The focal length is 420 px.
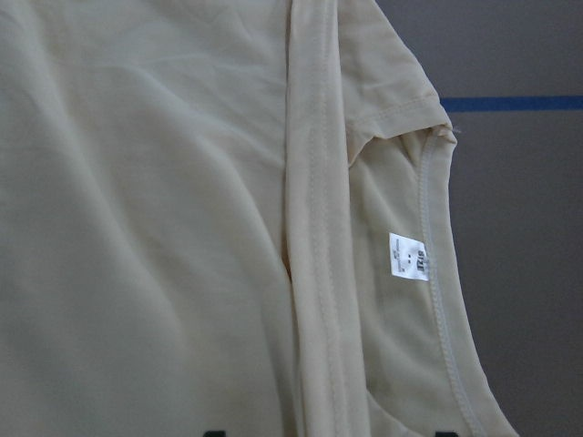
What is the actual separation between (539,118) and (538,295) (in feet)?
0.357

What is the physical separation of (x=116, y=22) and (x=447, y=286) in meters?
0.230

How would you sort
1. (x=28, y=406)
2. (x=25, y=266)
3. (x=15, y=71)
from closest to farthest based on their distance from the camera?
1. (x=28, y=406)
2. (x=25, y=266)
3. (x=15, y=71)

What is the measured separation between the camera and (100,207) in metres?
0.201

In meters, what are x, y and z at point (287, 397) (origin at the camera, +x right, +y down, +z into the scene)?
(-0.002, 0.077, 0.181)

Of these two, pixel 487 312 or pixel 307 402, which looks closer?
pixel 307 402

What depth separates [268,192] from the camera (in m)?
0.212

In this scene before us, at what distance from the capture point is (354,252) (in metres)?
0.208

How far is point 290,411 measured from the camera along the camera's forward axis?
7.05 inches

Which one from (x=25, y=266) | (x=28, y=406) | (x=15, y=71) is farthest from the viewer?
(x=15, y=71)

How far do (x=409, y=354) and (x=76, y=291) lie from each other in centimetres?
15.3

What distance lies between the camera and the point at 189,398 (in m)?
0.179

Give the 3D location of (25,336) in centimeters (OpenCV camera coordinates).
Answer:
(-11.3, 5.0, 17.7)

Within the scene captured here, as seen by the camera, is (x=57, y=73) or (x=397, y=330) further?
(x=57, y=73)

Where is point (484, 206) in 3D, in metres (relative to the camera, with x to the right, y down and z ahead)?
(0.104, -0.006, 0.228)

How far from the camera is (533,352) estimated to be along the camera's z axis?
20.0cm

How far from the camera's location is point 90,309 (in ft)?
0.601

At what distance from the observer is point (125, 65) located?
229mm

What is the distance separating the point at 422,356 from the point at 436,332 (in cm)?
1.3

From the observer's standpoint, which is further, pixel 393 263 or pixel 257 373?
pixel 393 263

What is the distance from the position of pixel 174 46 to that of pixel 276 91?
65 mm

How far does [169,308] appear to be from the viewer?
7.45 inches

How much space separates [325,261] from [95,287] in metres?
0.104
